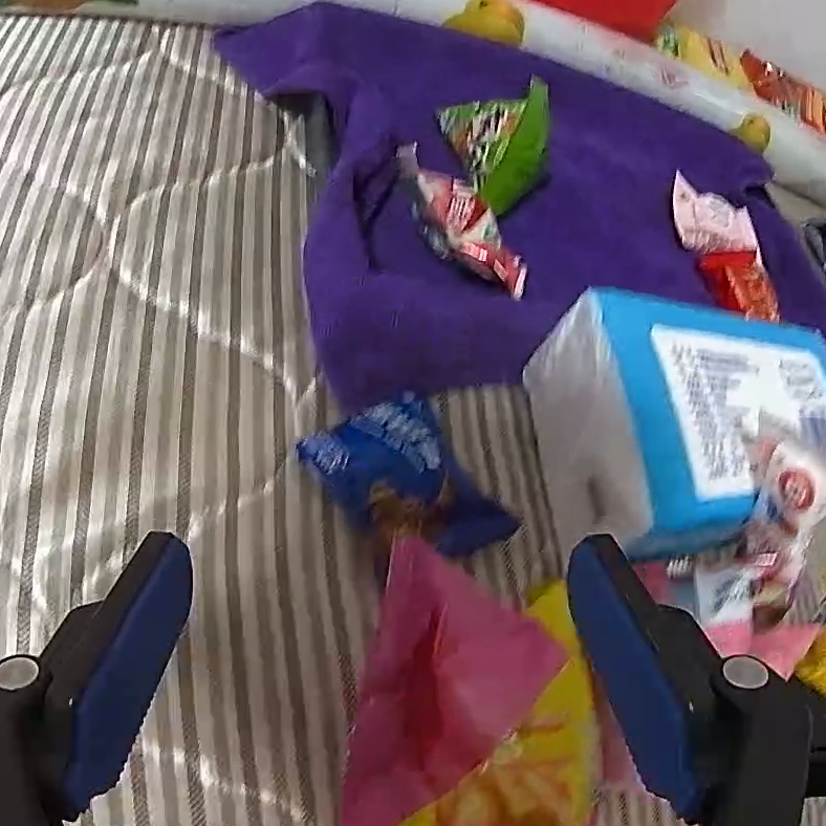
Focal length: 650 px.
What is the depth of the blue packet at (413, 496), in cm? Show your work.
Physical size ≈ 5.8 cm
Edge pixels: (352, 416), (461, 558)
Apparent size = √((461 - 352)² + (558 - 416)²) = 179 px
Depth = focal length · physical size / apparent size = 650 · 5.8 / 179 = 21.1 cm
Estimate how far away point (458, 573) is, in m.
0.15
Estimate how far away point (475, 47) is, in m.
0.34
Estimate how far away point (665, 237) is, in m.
0.35
